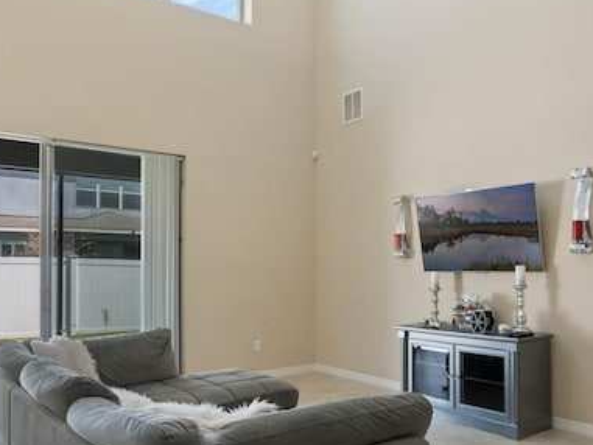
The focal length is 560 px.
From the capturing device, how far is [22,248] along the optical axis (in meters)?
7.27

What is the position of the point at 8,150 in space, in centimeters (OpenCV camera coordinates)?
(-326, -81, 687)

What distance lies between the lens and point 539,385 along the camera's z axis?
412cm

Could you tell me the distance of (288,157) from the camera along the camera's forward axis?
6811 millimetres

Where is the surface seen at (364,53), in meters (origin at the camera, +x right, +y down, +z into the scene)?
(0.78, -1.87, 6.36)

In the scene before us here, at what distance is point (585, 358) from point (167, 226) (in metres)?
4.15

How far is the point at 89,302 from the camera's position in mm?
5593

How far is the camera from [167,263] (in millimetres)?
5968

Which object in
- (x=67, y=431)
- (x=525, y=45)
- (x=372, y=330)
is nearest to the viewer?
(x=67, y=431)

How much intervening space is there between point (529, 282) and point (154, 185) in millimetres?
3792

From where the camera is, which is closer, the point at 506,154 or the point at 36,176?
the point at 506,154

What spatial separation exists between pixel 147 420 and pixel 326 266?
199 inches

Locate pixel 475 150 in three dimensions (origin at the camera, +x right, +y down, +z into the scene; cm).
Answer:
(162, -65, 500)

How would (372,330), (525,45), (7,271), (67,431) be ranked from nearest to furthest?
(67,431), (525,45), (372,330), (7,271)

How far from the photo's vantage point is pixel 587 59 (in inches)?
165

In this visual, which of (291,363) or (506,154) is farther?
(291,363)

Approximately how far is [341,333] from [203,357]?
1569mm

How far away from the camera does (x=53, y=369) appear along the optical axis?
2.55 metres

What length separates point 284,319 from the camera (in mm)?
6603

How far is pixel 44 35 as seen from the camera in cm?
540

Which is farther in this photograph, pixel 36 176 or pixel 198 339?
pixel 36 176

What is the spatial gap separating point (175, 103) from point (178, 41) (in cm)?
65

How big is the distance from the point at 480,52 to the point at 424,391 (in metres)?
3.06
